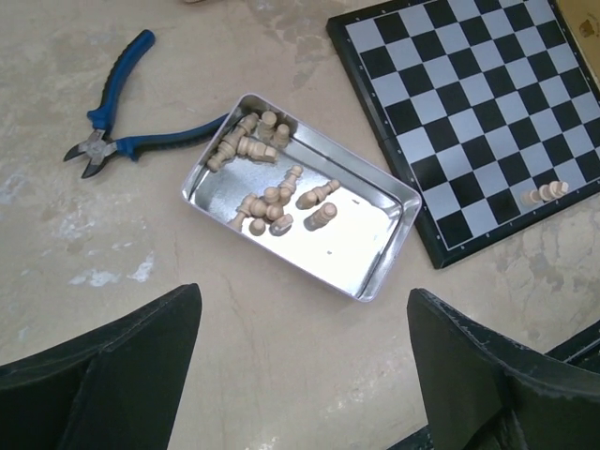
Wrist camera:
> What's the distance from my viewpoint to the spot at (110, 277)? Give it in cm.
37.2cm.
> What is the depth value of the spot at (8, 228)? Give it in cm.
36.7cm.
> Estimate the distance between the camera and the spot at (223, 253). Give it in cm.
38.8cm.
